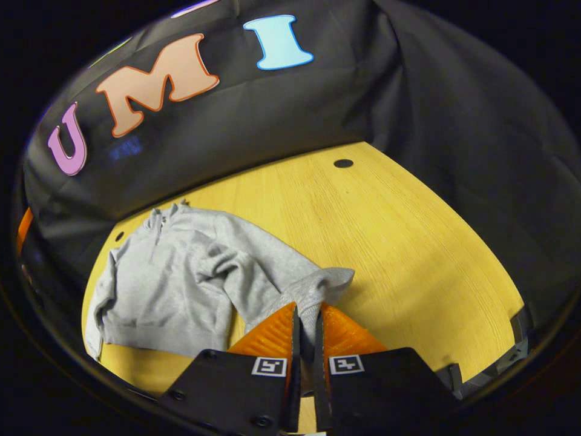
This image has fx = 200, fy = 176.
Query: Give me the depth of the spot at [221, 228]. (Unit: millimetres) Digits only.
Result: 384
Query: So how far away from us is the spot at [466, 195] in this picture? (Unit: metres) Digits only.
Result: 0.51
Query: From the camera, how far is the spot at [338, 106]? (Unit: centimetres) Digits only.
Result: 52
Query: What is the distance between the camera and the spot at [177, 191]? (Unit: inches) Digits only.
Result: 25
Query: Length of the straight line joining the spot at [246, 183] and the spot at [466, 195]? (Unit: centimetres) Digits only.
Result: 80
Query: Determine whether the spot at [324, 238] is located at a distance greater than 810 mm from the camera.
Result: No
